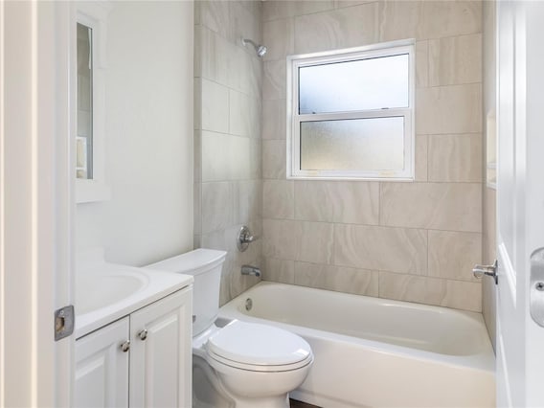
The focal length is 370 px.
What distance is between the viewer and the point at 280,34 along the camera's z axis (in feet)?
8.98

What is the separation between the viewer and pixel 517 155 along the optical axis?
0.55 metres

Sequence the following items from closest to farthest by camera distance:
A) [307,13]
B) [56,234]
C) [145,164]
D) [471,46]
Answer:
1. [56,234]
2. [145,164]
3. [471,46]
4. [307,13]

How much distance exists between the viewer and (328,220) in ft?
8.73

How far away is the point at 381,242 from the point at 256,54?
1632 millimetres

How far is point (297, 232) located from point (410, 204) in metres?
0.83

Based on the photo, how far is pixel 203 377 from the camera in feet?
6.20

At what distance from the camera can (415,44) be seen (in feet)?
7.77

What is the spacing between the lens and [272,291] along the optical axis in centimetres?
274

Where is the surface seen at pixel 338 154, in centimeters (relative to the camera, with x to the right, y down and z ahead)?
(50, -37, 272)

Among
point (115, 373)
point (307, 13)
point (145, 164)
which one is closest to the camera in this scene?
point (115, 373)

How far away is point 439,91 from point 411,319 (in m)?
1.47

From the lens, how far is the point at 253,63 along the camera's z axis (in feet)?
8.75

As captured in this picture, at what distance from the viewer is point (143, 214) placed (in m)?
1.82

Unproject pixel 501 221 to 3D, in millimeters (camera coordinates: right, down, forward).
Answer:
(545, 42, 870)

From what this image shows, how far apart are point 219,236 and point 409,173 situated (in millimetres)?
1336

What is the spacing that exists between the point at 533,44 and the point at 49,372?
83 centimetres

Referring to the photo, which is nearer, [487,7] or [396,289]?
[487,7]

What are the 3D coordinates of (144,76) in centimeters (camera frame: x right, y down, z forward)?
(-62, -62, 178)

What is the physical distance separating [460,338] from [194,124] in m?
2.03

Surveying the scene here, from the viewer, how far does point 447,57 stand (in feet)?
7.44

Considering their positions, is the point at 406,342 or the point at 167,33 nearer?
the point at 167,33

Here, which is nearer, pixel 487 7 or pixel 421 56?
pixel 487 7
